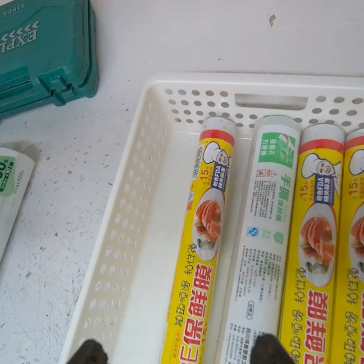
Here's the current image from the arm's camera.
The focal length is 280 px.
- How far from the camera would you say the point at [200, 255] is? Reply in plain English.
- The distance between the lens and the point at [200, 255] is 262 mm.
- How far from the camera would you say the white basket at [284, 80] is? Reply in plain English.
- The distance between the lens and the white basket at [284, 80] is 266 mm.
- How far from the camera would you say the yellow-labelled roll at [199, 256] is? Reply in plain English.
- The distance between the lens and the yellow-labelled roll at [199, 256] is 261 mm.
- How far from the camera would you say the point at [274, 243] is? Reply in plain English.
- The distance between the lens and the point at [274, 243] is 244 mm.
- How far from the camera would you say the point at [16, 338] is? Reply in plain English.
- The distance between the lens and the point at [16, 338] is 302 mm.
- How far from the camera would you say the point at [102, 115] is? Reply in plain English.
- The distance between the lens and the point at [102, 115] is 404 mm.
